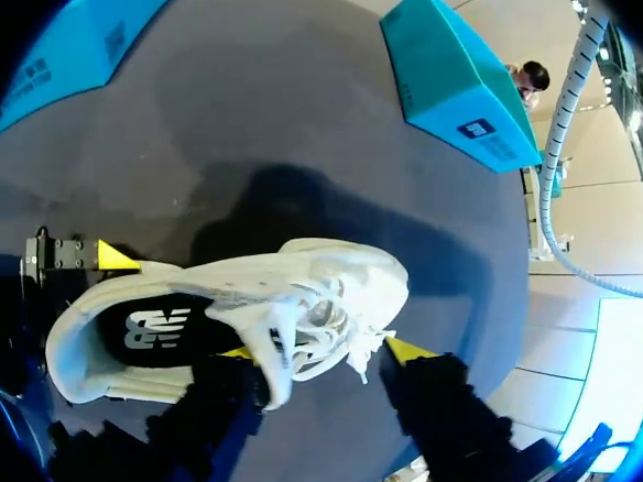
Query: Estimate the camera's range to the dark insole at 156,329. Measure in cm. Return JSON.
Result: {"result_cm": 12.7}
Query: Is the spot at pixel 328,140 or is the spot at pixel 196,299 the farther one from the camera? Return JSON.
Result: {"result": "spot at pixel 328,140"}
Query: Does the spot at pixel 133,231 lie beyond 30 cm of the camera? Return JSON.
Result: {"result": false}
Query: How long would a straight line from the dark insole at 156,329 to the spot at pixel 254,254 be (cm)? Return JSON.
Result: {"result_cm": 10.8}
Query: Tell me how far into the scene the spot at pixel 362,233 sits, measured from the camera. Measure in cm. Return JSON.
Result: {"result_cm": 25.4}
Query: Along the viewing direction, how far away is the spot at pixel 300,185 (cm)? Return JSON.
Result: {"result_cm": 22.5}
